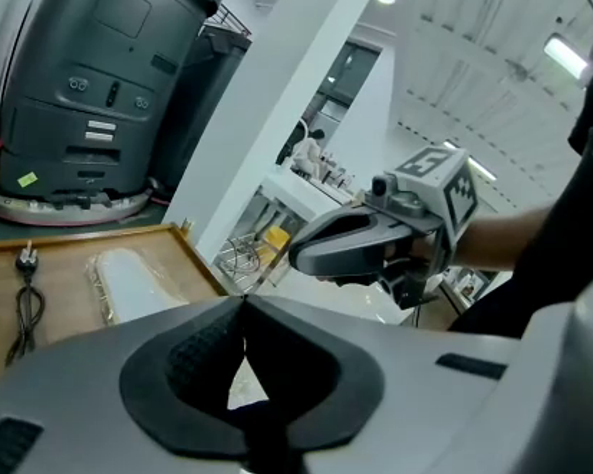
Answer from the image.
Q1. Let me know the depth of pixel (394, 73). Measure in centimeters. Round it.
A1. about 261 cm

Q2. Estimate how far from the lens pixel (210, 96) is. Measure in centimeters. Round it.
A2. about 84 cm

Q3. Need the closer of pixel (262, 114) and pixel (405, 207) to the camera.
A3. pixel (405, 207)

